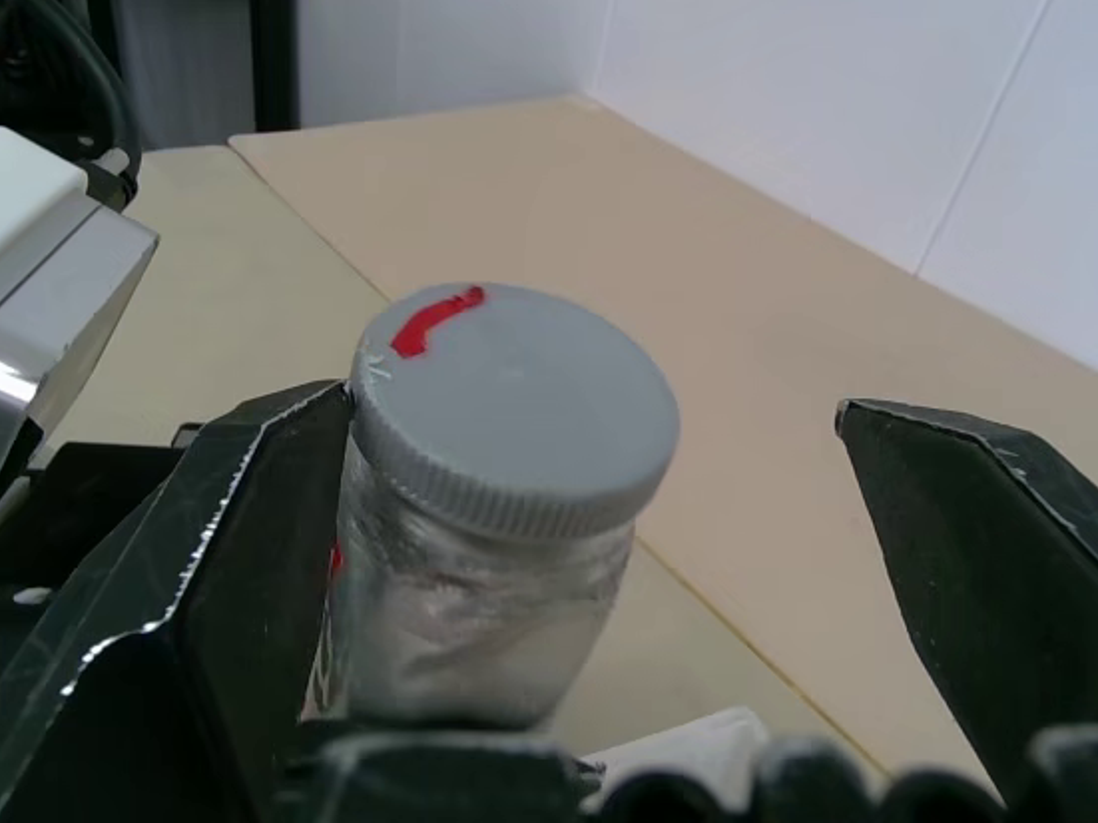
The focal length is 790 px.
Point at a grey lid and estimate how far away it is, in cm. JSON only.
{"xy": [531, 423], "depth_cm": 9.3}
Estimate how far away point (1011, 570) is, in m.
0.069
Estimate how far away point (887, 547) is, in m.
0.090
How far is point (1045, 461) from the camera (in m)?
0.071
